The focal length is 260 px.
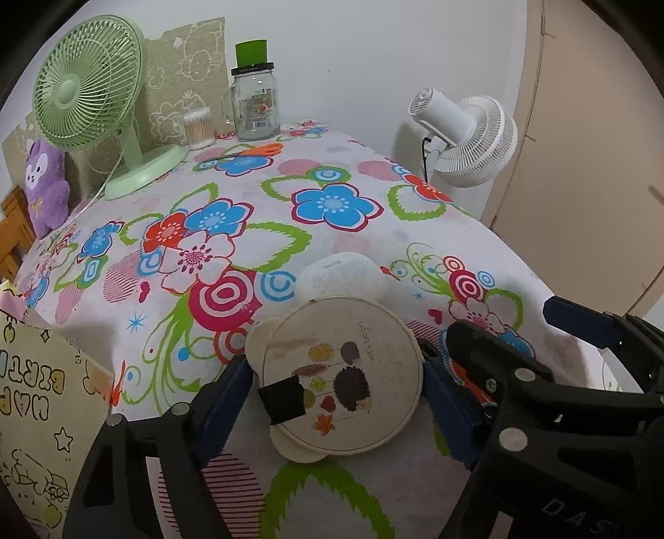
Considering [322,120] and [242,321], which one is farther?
[322,120]

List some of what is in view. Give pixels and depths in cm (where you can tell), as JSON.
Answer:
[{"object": "white oval box", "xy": [342, 276], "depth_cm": 14.0}, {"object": "flowered tablecloth", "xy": [266, 232], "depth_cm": 19.6}, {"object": "yellow birthday bag", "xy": [37, 390]}, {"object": "green desk fan", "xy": [89, 95]}, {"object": "cotton swab tub", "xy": [199, 129], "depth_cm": 34.9}, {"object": "green cap", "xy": [251, 53]}]

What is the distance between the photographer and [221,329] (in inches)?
5.49

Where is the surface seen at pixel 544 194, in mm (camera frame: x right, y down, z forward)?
(835, -381, 706)

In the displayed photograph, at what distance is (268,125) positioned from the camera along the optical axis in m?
0.354

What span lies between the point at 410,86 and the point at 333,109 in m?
0.246

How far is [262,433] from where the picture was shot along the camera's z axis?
104 mm

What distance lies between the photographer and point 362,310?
118 mm

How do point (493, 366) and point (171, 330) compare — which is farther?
point (171, 330)

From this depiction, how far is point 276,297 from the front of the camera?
0.511 feet

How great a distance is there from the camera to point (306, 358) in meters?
0.108

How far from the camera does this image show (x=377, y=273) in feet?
0.469

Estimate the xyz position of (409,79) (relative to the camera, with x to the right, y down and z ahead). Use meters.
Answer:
(0.203, -0.573, 0.496)

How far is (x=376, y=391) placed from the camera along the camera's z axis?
0.336 feet

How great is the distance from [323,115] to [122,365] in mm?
621

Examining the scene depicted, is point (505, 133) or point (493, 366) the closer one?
point (493, 366)

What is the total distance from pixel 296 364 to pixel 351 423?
0.115 feet

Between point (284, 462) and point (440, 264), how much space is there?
161 millimetres
